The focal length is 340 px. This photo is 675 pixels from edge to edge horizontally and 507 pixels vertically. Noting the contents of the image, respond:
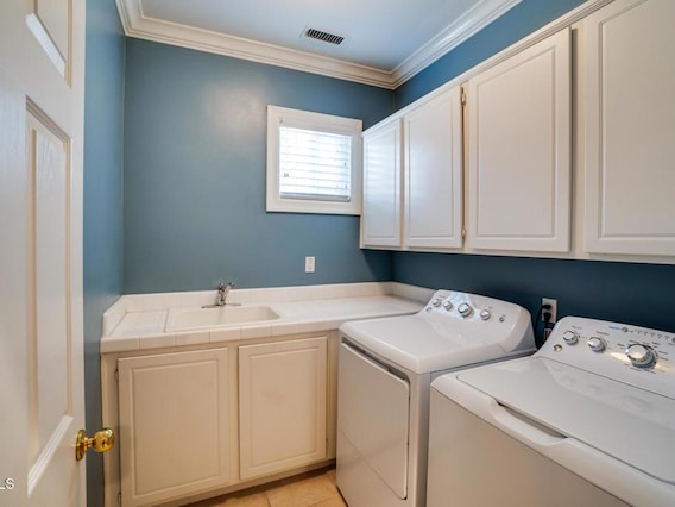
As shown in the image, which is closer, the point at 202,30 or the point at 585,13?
the point at 585,13

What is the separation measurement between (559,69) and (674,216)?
25.2 inches

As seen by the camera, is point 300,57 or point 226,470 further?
point 300,57

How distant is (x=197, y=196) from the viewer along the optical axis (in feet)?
7.25

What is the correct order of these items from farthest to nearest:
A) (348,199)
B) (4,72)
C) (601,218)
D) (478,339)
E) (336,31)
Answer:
(348,199), (336,31), (478,339), (601,218), (4,72)

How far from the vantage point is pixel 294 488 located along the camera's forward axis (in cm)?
187

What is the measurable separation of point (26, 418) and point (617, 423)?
1216 mm

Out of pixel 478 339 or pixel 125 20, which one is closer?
pixel 478 339

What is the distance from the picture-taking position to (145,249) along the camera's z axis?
2.09m

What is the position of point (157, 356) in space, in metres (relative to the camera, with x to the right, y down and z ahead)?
(-0.84, 0.48, 1.58)

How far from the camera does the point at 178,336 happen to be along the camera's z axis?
1598mm

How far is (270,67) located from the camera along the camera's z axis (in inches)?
93.0

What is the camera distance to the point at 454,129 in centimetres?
165

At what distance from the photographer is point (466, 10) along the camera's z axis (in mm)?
1921

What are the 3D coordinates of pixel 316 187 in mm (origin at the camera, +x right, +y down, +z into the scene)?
(-155, -498, 2529)

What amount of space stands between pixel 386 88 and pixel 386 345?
2.22 m

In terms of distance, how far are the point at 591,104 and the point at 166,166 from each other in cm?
218

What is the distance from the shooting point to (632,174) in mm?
1015

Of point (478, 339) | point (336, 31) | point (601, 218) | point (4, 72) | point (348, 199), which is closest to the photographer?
point (4, 72)

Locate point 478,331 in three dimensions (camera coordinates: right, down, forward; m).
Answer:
(0.66, 0.36, 1.55)

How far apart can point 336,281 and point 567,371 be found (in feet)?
5.58

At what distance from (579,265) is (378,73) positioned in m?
2.04

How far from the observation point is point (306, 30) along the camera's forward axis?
2.11 metres
